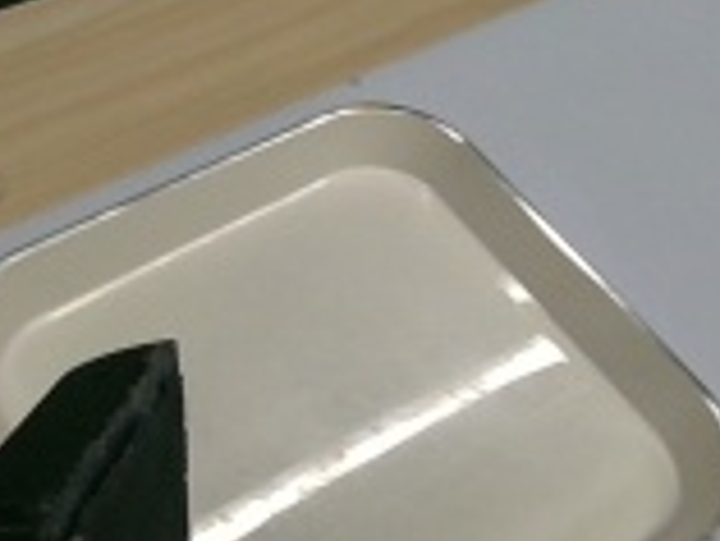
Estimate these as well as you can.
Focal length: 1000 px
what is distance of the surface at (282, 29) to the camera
0.360 m
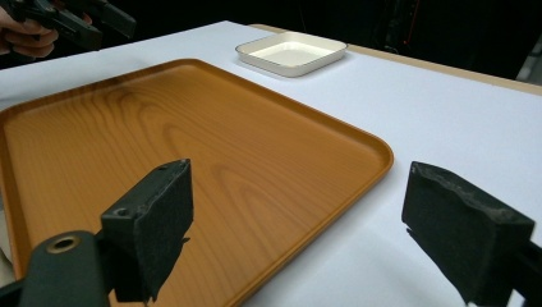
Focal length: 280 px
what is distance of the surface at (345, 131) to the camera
0.273 m
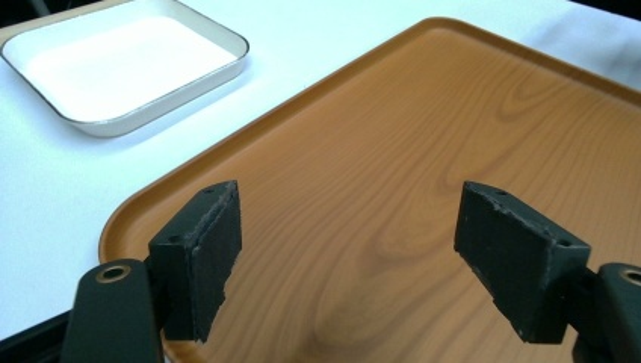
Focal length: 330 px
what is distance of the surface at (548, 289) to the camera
0.070 m
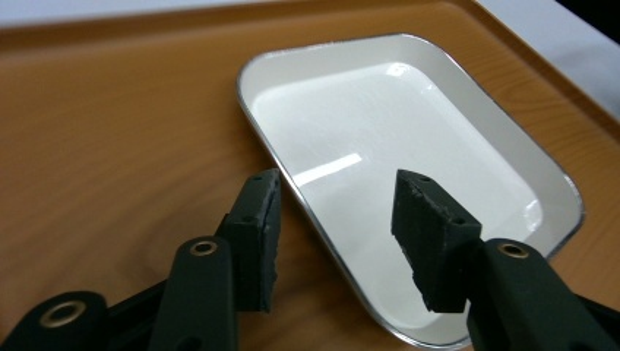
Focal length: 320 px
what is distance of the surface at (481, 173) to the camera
0.191 m
